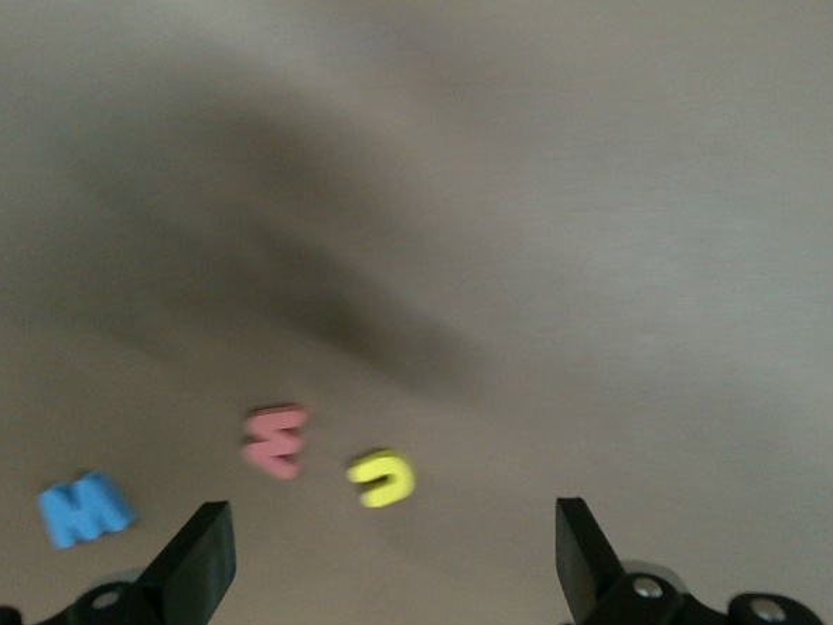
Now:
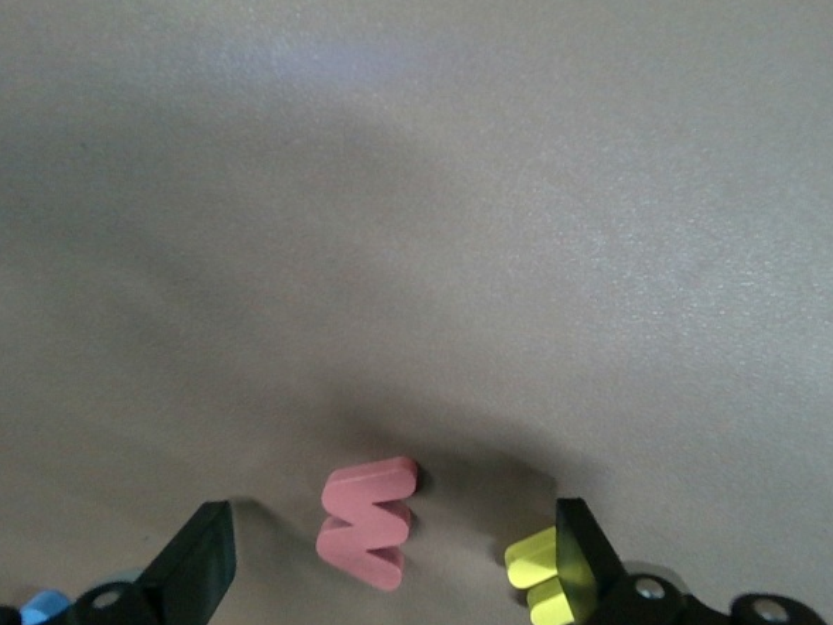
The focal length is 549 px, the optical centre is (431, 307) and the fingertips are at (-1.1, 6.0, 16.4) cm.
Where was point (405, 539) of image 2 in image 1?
[297, 450]
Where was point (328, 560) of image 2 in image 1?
[248, 461]
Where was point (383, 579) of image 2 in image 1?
[284, 472]
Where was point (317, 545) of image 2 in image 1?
[244, 451]
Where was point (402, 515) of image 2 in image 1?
[295, 436]
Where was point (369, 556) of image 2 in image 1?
[275, 459]
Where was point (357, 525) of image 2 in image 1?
[268, 441]
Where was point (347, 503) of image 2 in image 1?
[263, 428]
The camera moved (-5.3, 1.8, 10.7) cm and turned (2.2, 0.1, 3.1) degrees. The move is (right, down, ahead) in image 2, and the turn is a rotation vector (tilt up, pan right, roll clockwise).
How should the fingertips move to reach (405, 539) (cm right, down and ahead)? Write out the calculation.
Match in image 1: (297, 450)
Lens distortion: small
With the camera's turn undone = (297, 450) rotated by (-2.2, -0.1, -3.1) degrees = (303, 480)
Parallax in x = 303 - 405 = -102 px
Pixels from centre = 303 - 431 = -128 px
Depth = (focal length * move right - pixels from centre * move ahead) / parallax = (549 * (-5.3) - (-128) * 10.7) / (-102) = (-2909.7 - (-1369.6)) / (-102) = -1540.1 / (-102) = 15.1 cm
Right of the camera = (x - centre x) * depth / focal length = (405 - 431) * 15.1 / 549 = -0.7 cm
Down from the camera = (y - centre y) * depth / focal length = (539 - 307) * 15.1 / 549 = 6.4 cm
Offset = (right, down, depth) - fingertips = (-0.7, 6.4, 15.1) - (-1.1, 6.0, 16.4) = (0.4, 0.4, -1.3) cm
Between the fingers? yes
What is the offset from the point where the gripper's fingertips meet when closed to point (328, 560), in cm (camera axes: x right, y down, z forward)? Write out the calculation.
Match in image 1: (248, 461)
Lens distortion: small
With the camera's turn undone = (248, 461) rotated by (-2.2, -0.1, -3.1) degrees = (254, 494)
Parallax in x = 254 - 328 = -74 px
Pixels from centre = 254 - 431 = -177 px
Depth = (focal length * move right - pixels from centre * move ahead) / parallax = (549 * (-5.3) - (-177) * 10.7) / (-74) = (-2909.7 - (-1893.9)) / (-74) = -1015.8 / (-74) = 13.7 cm
Right of the camera = (x - centre x) * depth / focal length = (328 - 431) * 13.7 / 549 = -2.6 cm
Down from the camera = (y - centre y) * depth / focal length = (560 - 307) * 13.7 / 549 = 6.3 cm
Offset = (right, down, depth) - fingertips = (-2.6, 6.3, 13.7) - (-1.1, 6.0, 16.4) = (-1.5, 0.3, -2.7) cm
Between the fingers? maybe
